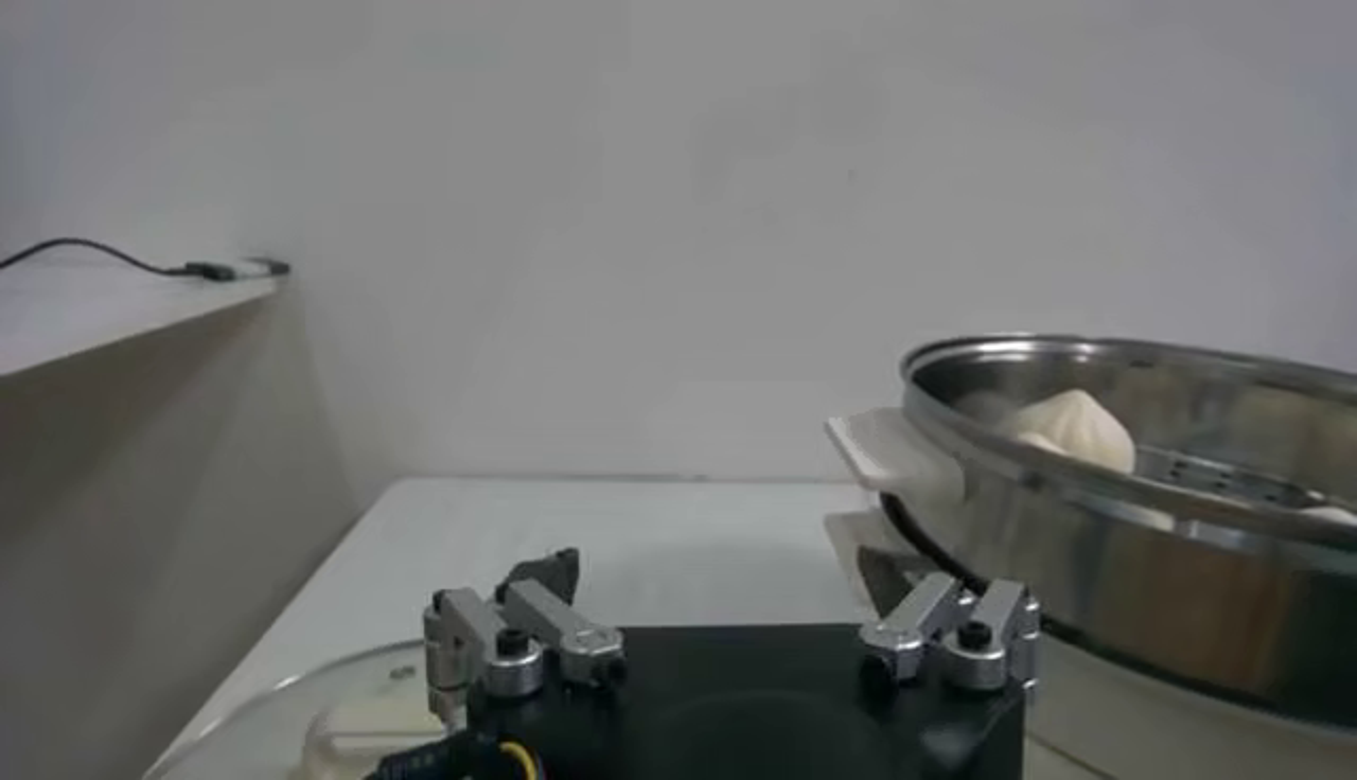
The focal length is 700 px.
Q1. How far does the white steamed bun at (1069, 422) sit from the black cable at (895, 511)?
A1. 0.139 m.

